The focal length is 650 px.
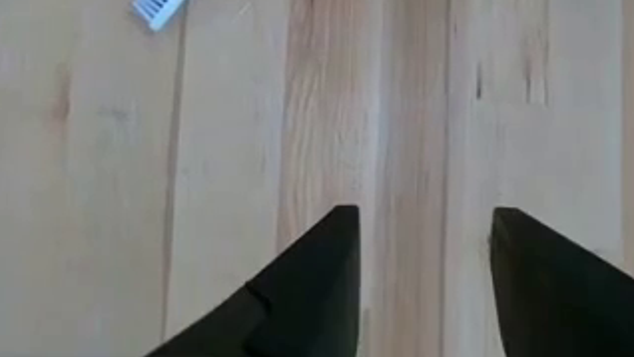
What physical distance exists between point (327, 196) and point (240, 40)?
0.257 ft

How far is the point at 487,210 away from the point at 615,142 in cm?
8.0

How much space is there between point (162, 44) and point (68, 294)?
10.7 centimetres

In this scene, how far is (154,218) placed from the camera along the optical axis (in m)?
0.274

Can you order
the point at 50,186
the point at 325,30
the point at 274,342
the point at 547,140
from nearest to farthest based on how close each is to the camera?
1. the point at 274,342
2. the point at 50,186
3. the point at 325,30
4. the point at 547,140

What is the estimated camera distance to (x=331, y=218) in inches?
3.91

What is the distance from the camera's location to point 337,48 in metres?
0.290

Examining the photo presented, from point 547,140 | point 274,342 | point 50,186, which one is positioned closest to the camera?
point 274,342

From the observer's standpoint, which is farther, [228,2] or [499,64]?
[499,64]

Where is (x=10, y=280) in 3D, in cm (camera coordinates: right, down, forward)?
(-11.8, 3.9, 26.3)

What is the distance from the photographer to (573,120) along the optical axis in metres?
0.315

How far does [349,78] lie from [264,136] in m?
0.047

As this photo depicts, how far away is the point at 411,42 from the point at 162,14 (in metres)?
0.112

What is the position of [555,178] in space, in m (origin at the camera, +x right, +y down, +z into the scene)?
(0.118, 0.000, 0.313)

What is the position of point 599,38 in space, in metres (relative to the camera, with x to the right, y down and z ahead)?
(0.146, -0.072, 0.319)

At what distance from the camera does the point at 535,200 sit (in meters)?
0.311

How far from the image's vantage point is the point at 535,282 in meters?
0.081

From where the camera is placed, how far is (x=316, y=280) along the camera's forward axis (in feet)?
0.258

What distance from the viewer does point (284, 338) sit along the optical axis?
65mm

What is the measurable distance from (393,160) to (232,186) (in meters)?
0.074

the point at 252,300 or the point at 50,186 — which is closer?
the point at 252,300

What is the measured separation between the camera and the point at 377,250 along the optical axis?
294 mm

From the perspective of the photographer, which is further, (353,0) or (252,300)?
(353,0)
